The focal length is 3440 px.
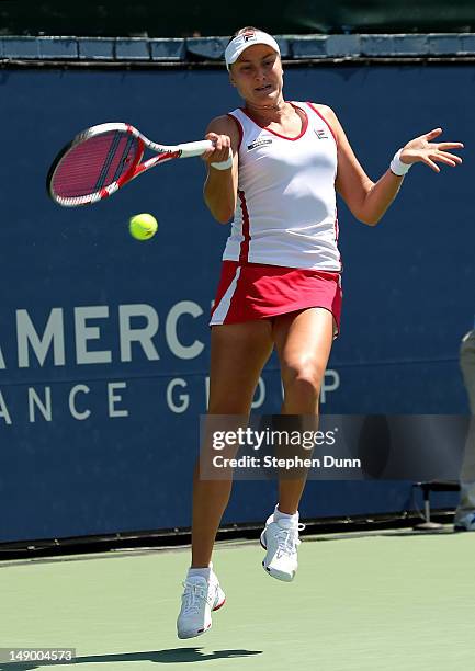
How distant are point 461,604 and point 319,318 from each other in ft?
4.84

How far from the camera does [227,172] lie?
9.65m

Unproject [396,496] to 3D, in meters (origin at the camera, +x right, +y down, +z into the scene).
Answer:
(0.71, 0.72, 15.38)

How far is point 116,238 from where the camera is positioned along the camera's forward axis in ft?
47.4

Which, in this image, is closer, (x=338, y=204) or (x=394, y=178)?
(x=394, y=178)

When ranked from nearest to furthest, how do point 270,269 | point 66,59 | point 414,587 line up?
point 270,269 → point 414,587 → point 66,59

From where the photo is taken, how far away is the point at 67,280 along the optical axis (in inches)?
563

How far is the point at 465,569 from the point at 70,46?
3.12m

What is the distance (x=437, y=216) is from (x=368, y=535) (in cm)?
148

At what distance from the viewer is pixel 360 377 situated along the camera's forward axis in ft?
49.7

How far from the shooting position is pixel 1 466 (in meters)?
14.2

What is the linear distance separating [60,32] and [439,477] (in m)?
2.67

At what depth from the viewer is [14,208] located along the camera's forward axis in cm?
1412

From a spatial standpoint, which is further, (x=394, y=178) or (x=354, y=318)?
(x=354, y=318)

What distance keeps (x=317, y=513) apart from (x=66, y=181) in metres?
5.65

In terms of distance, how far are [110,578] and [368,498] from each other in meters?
2.38

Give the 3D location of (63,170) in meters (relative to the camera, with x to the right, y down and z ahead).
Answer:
(-0.49, -0.46, 9.61)

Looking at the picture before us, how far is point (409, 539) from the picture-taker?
14.6 m

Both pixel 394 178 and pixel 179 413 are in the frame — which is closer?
pixel 394 178

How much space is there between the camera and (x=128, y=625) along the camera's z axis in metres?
10.7

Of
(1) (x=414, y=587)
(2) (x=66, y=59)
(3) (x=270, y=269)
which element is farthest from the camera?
(2) (x=66, y=59)

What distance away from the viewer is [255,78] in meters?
10.0

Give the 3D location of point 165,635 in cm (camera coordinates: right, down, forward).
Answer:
(-22, 90, 1027)
